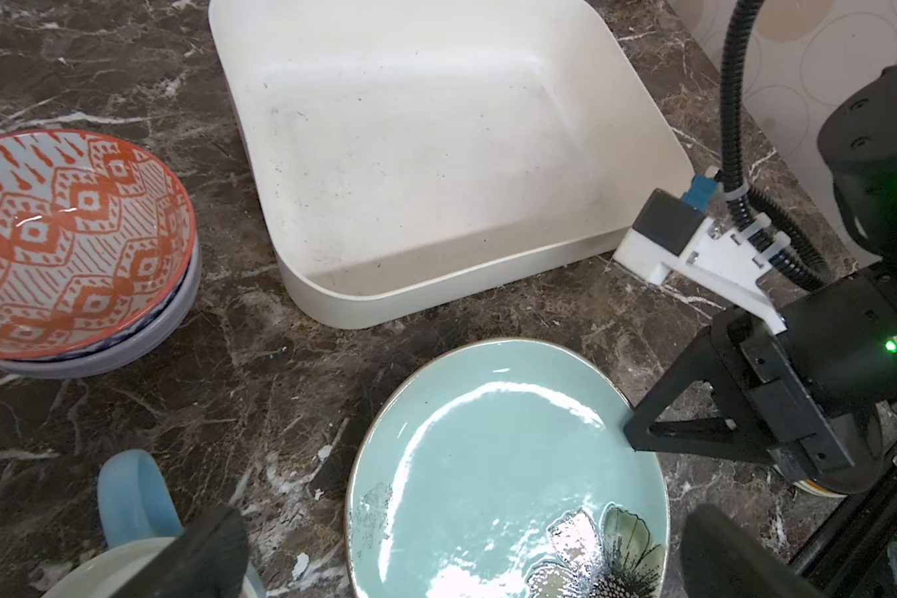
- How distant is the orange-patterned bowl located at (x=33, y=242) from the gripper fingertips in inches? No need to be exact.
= 11
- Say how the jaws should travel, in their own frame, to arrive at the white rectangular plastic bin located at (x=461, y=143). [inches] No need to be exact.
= right by 0, up by 0, forward by 15
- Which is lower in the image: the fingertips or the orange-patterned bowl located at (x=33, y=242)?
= The fingertips
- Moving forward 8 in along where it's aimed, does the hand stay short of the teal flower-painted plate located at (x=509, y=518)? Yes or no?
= No
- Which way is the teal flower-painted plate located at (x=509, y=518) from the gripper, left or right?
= right
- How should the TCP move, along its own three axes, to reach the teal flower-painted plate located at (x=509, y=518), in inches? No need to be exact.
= right by 1, down by 7, forward by 5
